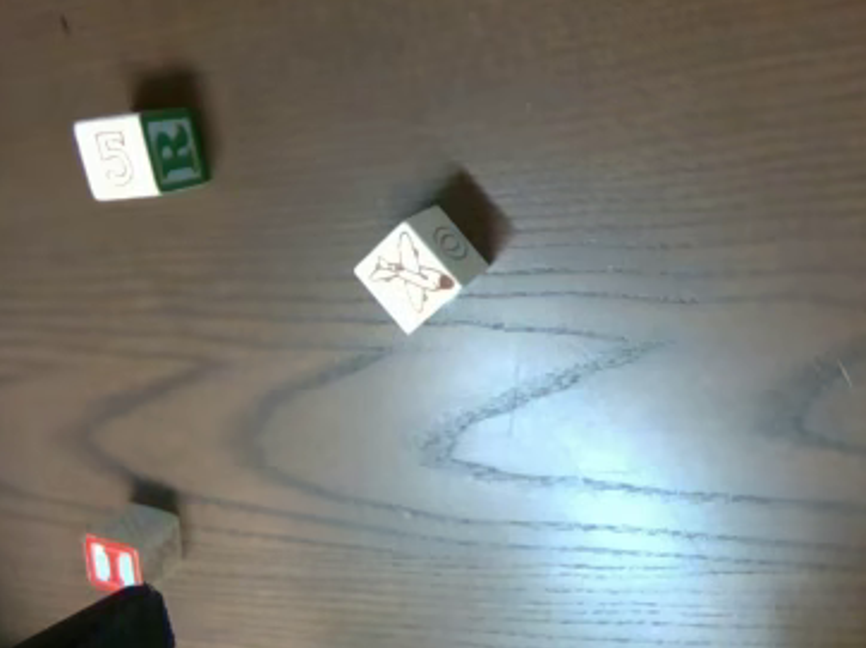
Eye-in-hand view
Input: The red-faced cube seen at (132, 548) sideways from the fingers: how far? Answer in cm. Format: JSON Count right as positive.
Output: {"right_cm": -18.9}
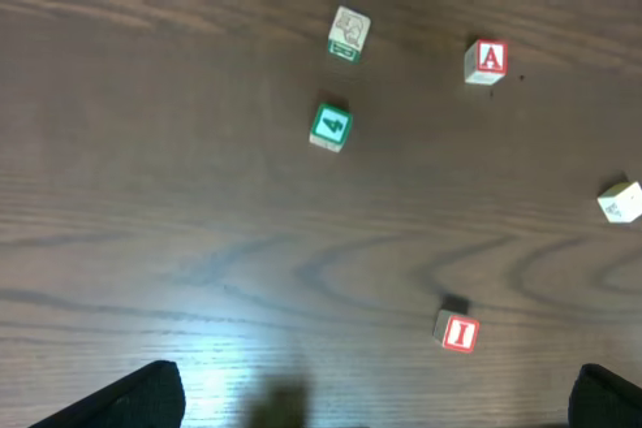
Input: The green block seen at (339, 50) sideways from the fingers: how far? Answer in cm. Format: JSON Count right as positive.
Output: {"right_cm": -3.1}
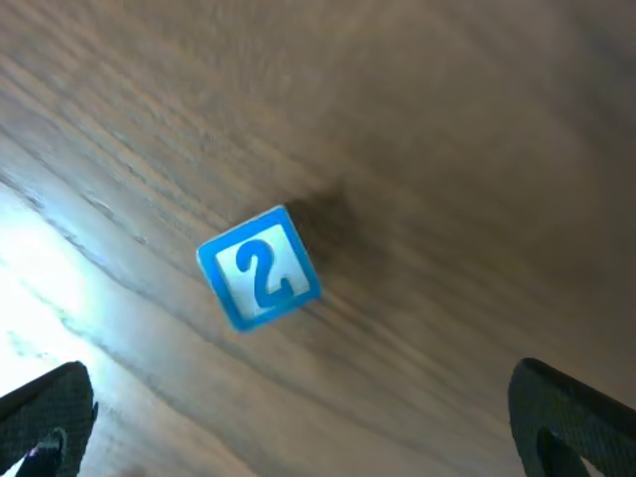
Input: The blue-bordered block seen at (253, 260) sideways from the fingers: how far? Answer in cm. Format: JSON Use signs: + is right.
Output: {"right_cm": -1.2}
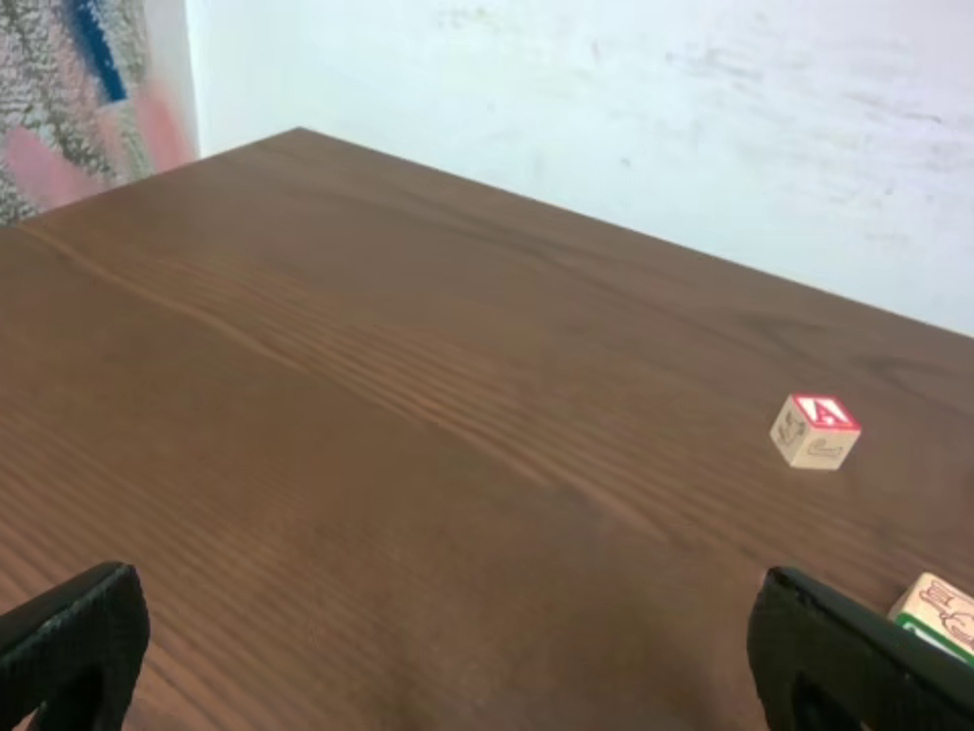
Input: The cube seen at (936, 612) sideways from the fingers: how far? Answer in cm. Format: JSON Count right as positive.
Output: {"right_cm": 20.0}
